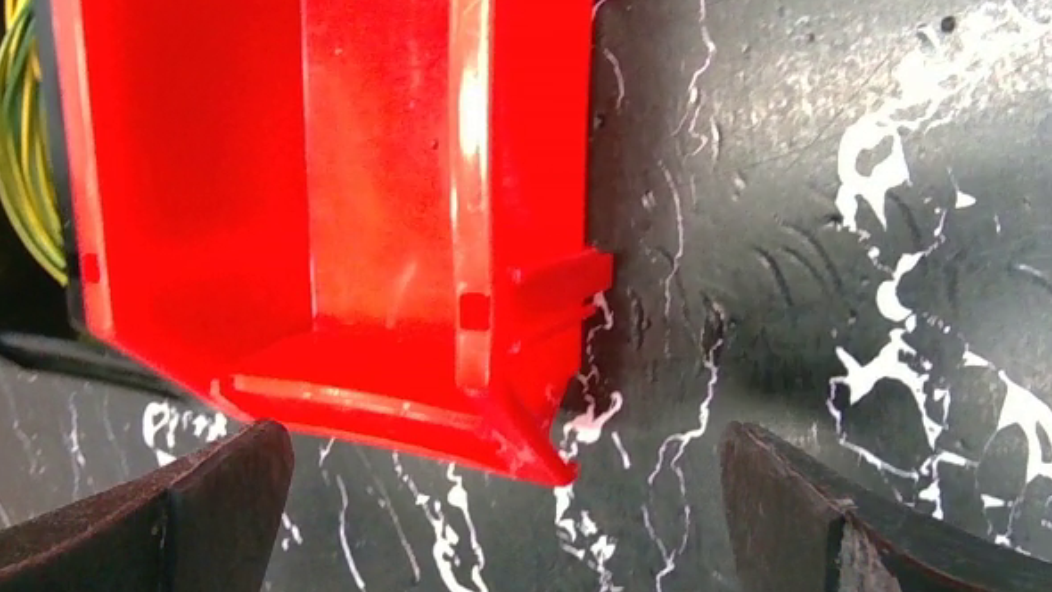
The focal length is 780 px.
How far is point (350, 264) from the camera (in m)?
0.249
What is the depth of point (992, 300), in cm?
18.3
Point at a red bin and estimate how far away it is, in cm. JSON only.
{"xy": [325, 61], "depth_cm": 23.9}
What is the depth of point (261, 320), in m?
0.236
